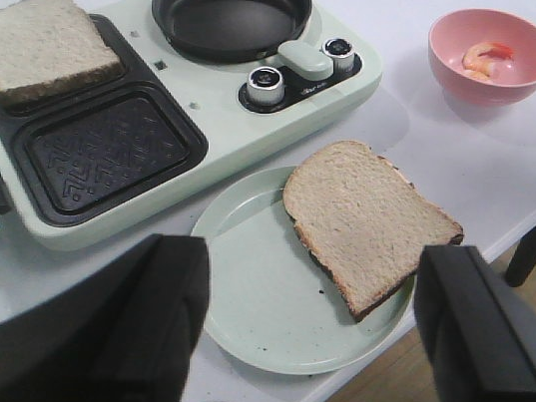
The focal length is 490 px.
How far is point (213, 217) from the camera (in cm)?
42.1
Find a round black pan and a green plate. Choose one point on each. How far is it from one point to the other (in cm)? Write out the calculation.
Round black pan: at (221, 11), depth ≈ 54.4 cm
Green plate: at (278, 315), depth ≈ 37.9 cm
Gap across the image ≈ 29.6 cm
Depth gap = 54.4 − 37.9 = 16.5 cm
Total distance = √(gap across the image² + depth gap²) = √(29.6² + 16.5²) = 33.9 cm
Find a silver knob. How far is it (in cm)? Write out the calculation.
Location: (265, 83)
Edge pixels: (265, 67), (265, 105)
Apparent size = 105 − 67 = 38 px
Actual size ≈ 3.6 cm
Depth = focal length × actual size ÷ apparent size = 490 × 3.6 ÷ 38 = 46.4 cm
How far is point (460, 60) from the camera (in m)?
0.574
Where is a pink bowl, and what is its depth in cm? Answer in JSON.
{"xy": [464, 28], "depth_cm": 56.7}
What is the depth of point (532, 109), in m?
0.542
